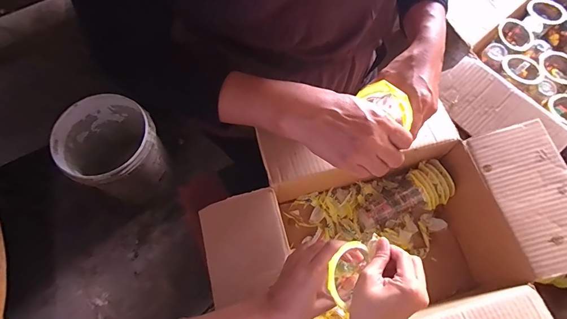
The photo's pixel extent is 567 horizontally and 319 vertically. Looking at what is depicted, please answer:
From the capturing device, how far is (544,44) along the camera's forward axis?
62.3cm

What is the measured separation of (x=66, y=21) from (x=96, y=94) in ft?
0.91

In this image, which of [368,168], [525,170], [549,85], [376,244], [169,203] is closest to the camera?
[368,168]

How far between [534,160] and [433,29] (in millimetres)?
283

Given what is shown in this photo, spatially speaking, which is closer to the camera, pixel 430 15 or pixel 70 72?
pixel 430 15

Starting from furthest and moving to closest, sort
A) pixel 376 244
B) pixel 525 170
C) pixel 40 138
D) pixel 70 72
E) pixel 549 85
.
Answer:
pixel 40 138 > pixel 70 72 > pixel 549 85 > pixel 525 170 > pixel 376 244

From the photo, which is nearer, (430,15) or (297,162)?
(430,15)

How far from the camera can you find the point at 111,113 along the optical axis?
1.16 meters

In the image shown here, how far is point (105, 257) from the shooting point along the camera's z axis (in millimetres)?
1233

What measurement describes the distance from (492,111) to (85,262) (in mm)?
1347

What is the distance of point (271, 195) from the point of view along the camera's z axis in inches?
19.92

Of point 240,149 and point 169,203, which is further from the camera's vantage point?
point 169,203

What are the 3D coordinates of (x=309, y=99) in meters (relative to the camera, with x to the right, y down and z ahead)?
(0.027, -0.060, 0.336)

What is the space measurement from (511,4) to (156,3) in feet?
2.86

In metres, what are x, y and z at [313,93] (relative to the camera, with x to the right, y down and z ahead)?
(0.030, -0.068, 0.338)

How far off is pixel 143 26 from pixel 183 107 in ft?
1.10

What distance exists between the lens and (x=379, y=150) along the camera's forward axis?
1.123ft

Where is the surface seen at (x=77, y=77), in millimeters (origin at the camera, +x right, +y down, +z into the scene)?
(-614, -243, 989)

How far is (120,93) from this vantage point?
1.12 m

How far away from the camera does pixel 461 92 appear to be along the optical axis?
0.61m

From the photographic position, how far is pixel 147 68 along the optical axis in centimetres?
109.0

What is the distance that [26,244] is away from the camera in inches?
44.84

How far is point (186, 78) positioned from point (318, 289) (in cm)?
96.9
